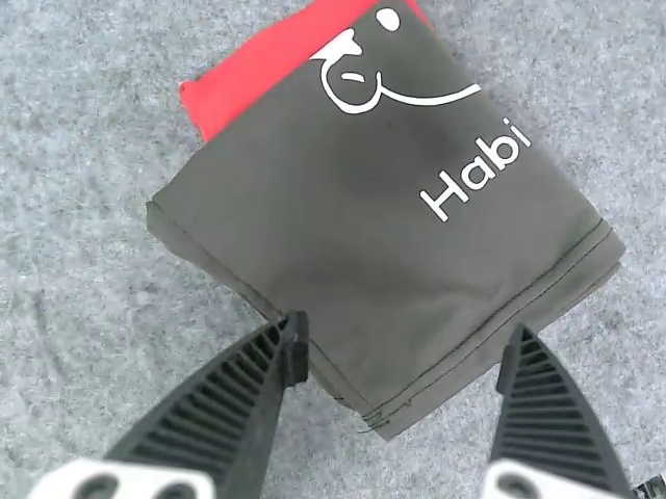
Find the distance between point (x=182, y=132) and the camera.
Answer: That's 26.8cm.
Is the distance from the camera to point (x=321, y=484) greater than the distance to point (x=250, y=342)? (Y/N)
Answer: Y.
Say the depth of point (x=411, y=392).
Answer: Looks like 22.9cm.
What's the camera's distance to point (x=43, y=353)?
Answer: Depth: 25.8cm.
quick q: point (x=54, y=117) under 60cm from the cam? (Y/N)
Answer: Y.
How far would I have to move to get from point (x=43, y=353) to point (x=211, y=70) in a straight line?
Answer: Around 18.0cm, point to point.
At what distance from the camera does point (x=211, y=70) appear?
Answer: Around 24.7cm.
